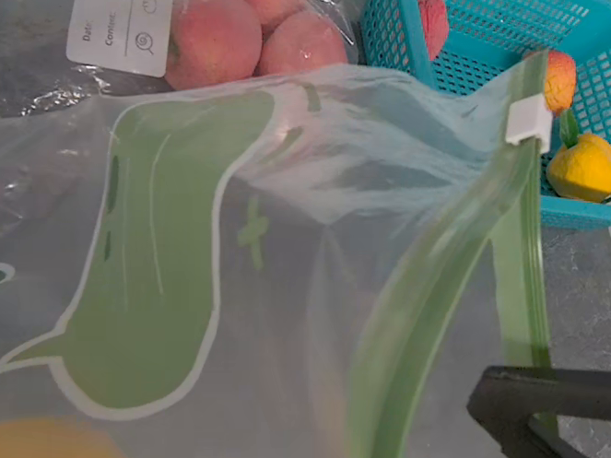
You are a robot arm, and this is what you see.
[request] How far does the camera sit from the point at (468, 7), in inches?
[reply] Looks like 24 in.
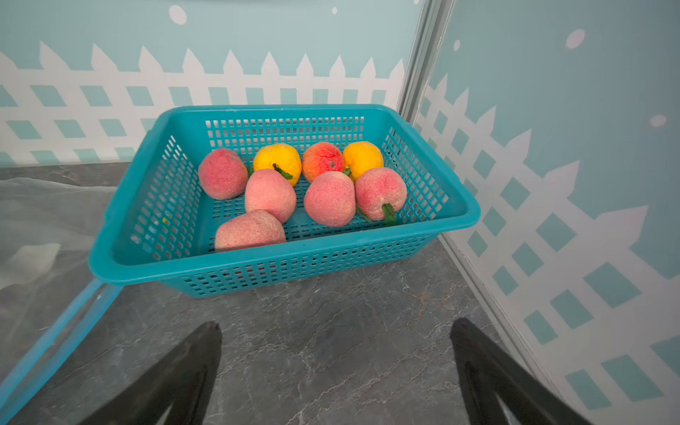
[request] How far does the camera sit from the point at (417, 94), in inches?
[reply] Looks like 19 in.
